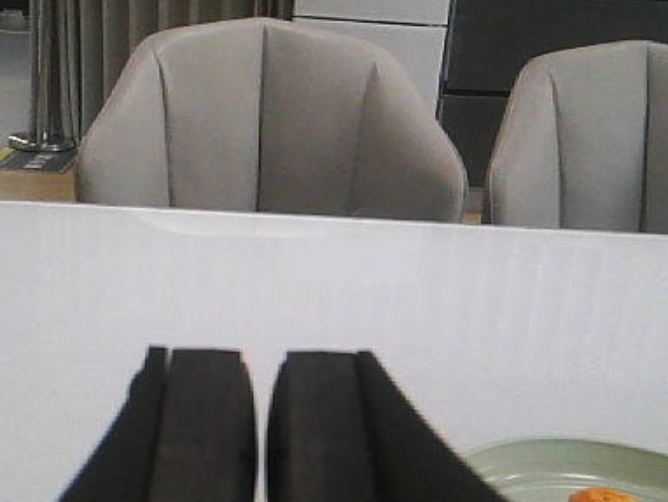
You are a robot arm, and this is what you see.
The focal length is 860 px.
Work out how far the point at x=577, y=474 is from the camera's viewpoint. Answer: approx. 46.2 cm
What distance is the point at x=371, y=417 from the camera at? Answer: approx. 9.6 cm
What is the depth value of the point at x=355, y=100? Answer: approx. 115.1 cm
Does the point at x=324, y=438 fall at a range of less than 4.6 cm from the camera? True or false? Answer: false
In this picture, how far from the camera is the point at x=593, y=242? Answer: approx. 88.7 cm
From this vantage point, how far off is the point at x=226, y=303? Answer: approx. 66.8 cm
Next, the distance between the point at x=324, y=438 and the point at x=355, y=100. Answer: approx. 108.0 cm
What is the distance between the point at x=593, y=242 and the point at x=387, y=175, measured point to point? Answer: approx. 31.8 cm
